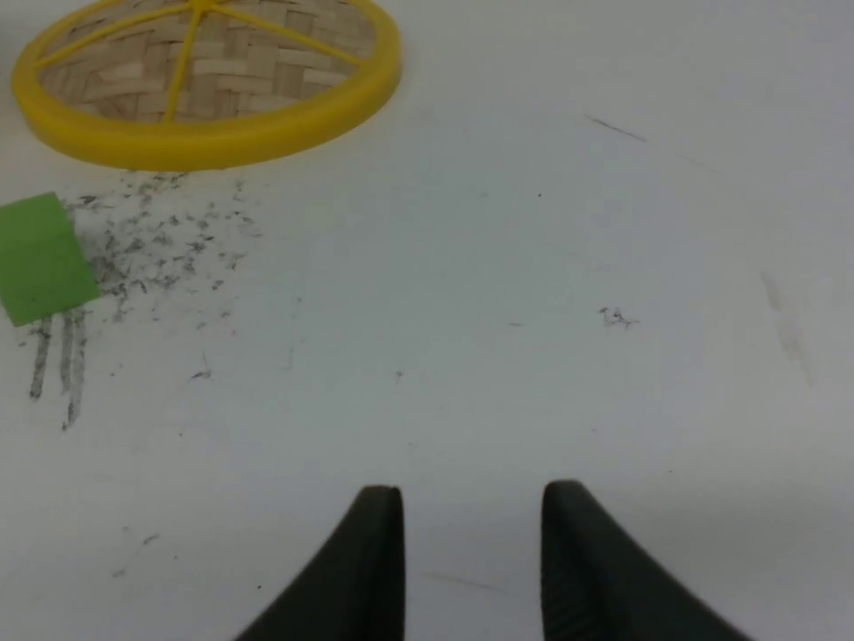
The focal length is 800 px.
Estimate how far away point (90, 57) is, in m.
0.449
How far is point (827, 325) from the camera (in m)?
0.320
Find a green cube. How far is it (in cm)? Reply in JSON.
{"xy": [29, 252], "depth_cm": 31.2}
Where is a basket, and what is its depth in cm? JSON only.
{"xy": [167, 85], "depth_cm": 42.3}
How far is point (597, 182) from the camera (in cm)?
39.8
